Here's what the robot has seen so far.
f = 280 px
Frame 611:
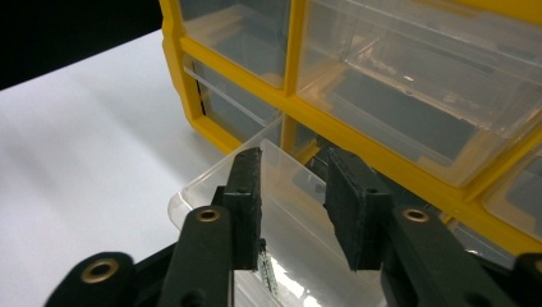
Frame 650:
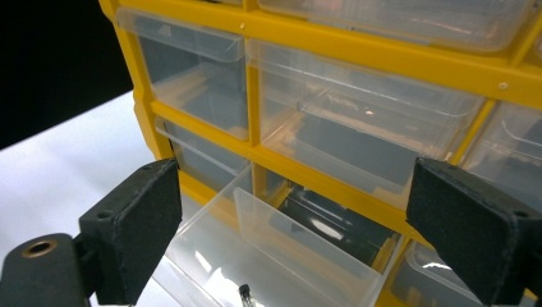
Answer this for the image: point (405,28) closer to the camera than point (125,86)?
yes
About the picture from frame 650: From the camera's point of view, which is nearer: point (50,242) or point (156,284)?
point (50,242)
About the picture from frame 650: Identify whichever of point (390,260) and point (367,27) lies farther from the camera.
point (390,260)
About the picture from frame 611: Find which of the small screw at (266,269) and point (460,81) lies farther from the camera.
the small screw at (266,269)
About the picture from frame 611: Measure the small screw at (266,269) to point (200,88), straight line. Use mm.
185 mm
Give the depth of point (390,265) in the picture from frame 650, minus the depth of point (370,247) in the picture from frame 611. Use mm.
97 mm
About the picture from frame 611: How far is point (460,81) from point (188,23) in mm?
201 mm
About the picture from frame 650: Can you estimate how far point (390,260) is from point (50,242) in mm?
175 mm
